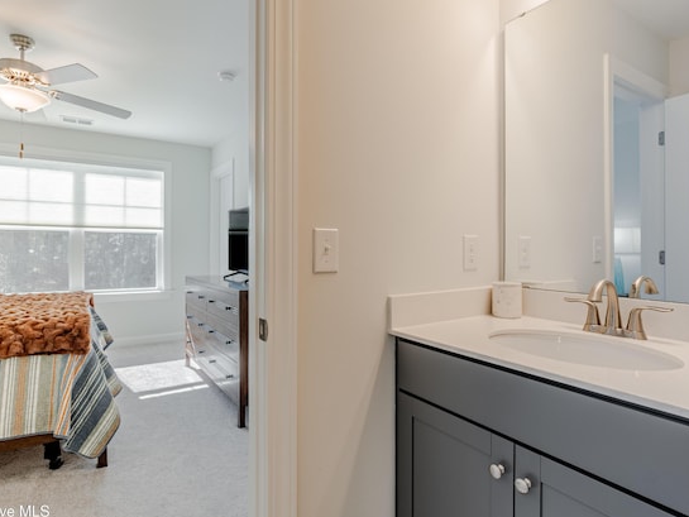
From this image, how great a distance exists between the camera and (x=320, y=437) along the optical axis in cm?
113

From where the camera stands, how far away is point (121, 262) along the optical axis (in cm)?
470

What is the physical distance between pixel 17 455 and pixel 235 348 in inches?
51.6

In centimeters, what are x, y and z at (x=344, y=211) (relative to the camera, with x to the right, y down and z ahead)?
(0, -14, 118)

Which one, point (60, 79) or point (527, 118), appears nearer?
point (527, 118)

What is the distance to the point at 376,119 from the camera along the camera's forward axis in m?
1.25

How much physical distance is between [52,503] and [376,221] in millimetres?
1959

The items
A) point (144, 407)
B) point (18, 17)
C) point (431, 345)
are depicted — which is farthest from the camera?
point (144, 407)

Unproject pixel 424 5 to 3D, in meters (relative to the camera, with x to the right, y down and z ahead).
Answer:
(0.27, -0.85, 1.36)

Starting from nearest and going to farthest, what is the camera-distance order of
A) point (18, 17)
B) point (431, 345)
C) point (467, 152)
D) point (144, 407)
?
1. point (431, 345)
2. point (467, 152)
3. point (18, 17)
4. point (144, 407)

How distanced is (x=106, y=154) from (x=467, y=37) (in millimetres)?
4365

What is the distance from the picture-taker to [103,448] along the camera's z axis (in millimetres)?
2052

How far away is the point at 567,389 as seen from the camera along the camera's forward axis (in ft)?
2.82

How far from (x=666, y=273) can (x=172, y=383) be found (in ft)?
11.2

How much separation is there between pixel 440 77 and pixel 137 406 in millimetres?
2920

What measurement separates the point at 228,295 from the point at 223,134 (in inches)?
103

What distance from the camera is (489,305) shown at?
1578 millimetres

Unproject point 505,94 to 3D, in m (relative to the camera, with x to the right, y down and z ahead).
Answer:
(0.63, -0.64, 1.60)

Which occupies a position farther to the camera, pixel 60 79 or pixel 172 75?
pixel 172 75

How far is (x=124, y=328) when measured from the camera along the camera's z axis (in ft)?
15.1

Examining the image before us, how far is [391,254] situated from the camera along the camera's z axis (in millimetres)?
1289

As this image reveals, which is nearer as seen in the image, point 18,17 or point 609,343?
point 609,343

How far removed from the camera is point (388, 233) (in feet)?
4.20
